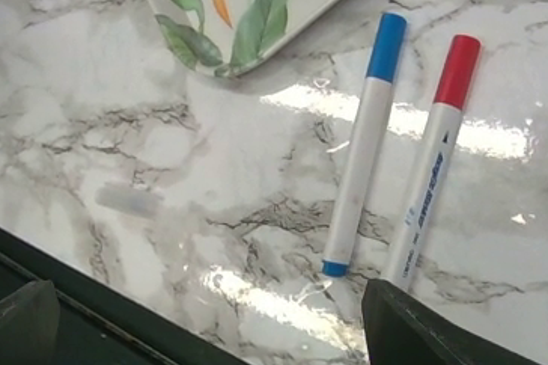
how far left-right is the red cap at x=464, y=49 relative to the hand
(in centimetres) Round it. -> 10 centimetres to the right, more or less.
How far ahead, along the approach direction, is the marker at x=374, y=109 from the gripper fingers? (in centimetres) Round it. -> The marker at x=374, y=109 is 13 centimetres ahead.
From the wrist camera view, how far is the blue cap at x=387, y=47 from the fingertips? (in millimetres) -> My estimate: 170 millimetres.
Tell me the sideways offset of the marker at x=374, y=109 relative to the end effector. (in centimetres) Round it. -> Something like 7 centimetres to the right.
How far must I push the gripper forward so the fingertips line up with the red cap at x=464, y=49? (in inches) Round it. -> Estimated 5 inches.
